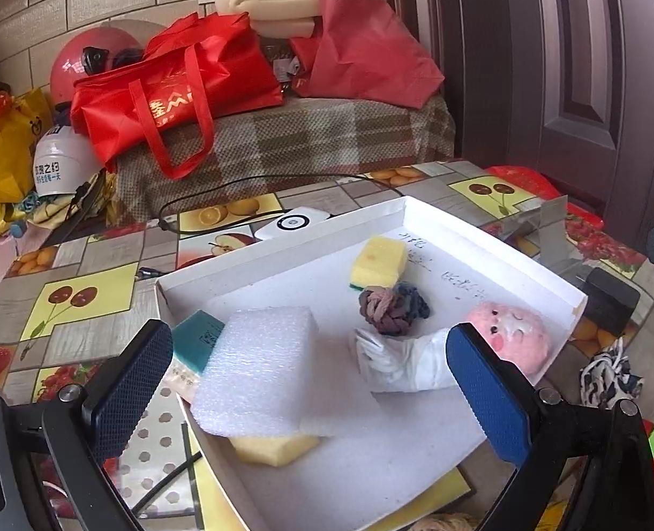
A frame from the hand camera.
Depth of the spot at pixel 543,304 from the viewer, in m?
0.261
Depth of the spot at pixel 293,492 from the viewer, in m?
0.159
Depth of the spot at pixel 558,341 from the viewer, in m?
0.232
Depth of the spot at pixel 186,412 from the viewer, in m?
0.162
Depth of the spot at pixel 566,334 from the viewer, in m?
0.196
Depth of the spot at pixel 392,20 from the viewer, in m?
0.528
